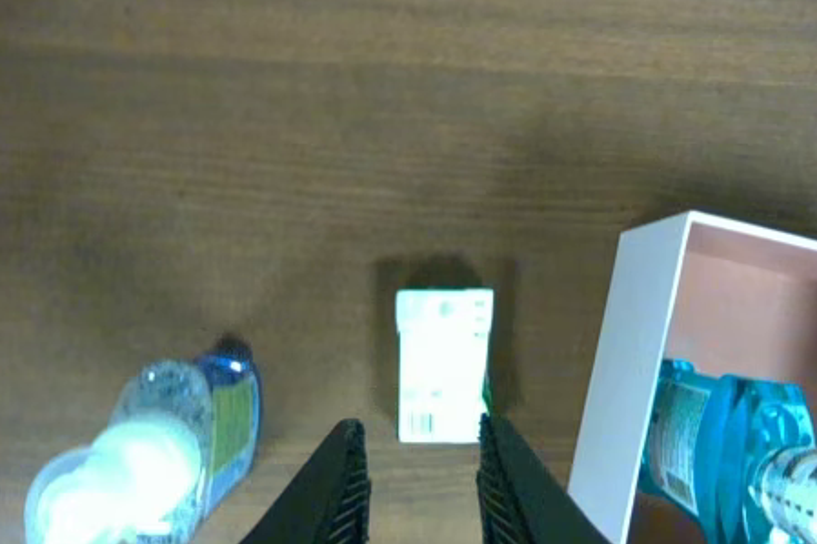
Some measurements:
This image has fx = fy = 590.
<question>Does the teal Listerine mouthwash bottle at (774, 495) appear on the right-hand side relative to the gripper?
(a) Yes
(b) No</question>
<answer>a</answer>
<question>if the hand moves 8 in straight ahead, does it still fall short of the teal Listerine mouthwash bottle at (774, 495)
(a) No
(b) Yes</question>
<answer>a</answer>
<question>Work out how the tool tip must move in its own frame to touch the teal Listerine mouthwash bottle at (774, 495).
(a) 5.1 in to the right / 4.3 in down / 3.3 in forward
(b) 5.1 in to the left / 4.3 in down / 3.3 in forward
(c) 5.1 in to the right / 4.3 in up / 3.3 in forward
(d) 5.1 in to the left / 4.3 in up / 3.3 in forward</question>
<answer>a</answer>
